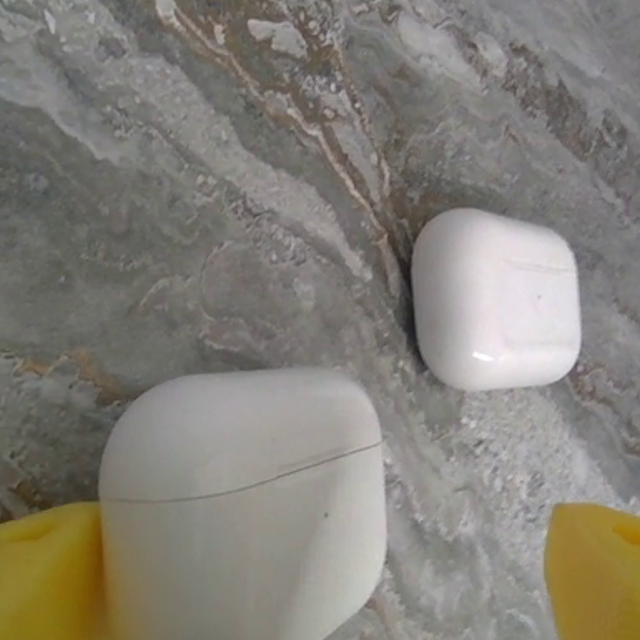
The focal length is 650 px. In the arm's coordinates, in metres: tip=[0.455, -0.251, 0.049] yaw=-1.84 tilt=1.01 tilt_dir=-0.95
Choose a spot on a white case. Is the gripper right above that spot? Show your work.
White case: at (240, 519)
Where the gripper would land: (282, 532)
Offset right in the image ≈ -0.008 m
Offset up in the image ≈ 0.002 m
Image right, in the arm's axes = (cos(yaw), sin(yaw)) = (cos(-1.84), sin(-1.84)) = (-0.266, -0.964)
Image up, in the arm's axes = (-sin(yaw), cos(yaw)) = (0.964, -0.266)
Move = offset right * image right + offset up * image up = -0.008 * (-0.266, -0.964) + 0.002 * (0.964, -0.266) = (0.004, 0.007) m
New position = tip + move = (0.455, -0.251) + (0.004, 0.007) = (0.459, -0.244) m
Distance to move = sqrt(0.004^2 + 0.007^2) = 0.008 m
Lined up (within 0.02 m)? 0.008 < 0.02, so yes
